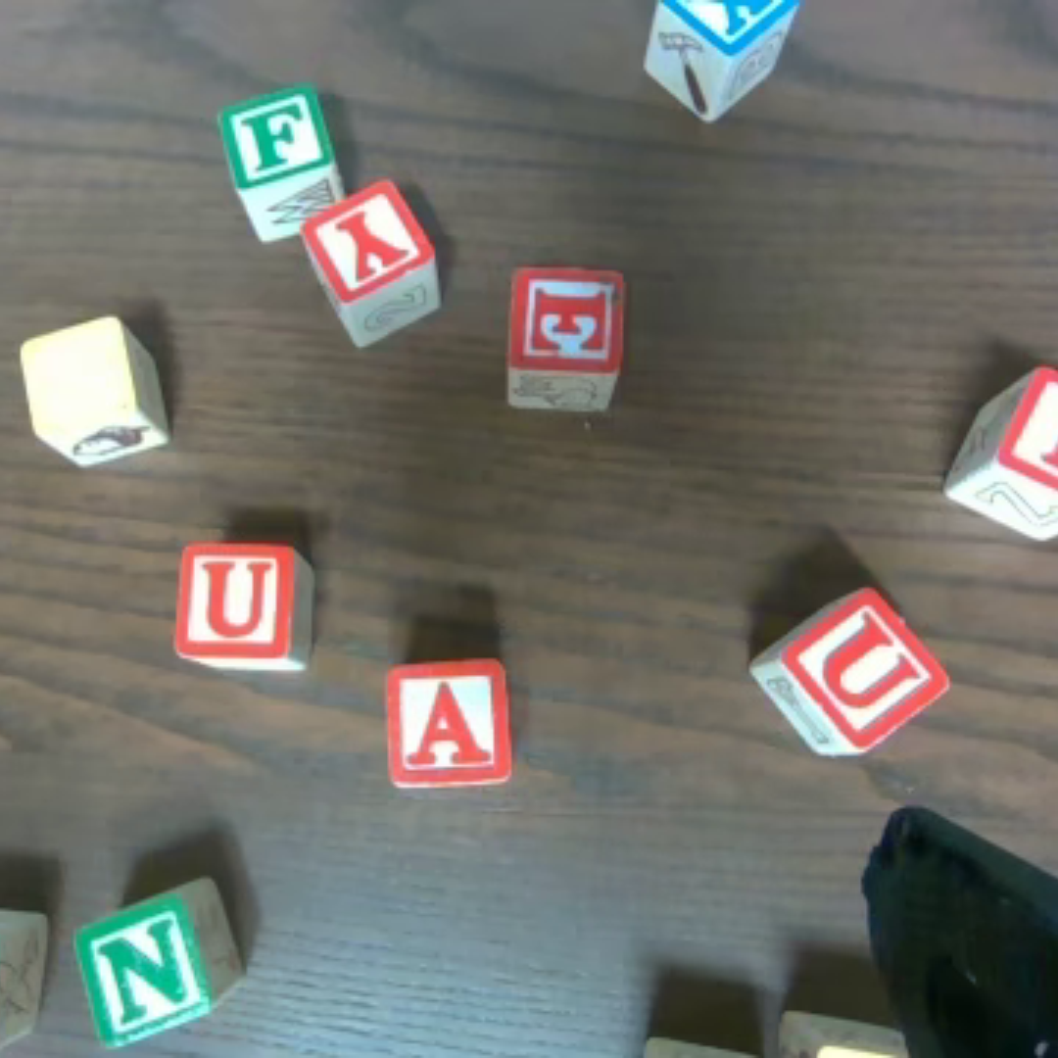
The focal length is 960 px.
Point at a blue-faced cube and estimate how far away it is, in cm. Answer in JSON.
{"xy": [718, 60], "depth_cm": 27.7}
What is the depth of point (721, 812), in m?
0.255
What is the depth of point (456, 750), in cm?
23.6
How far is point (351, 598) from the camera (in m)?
0.279
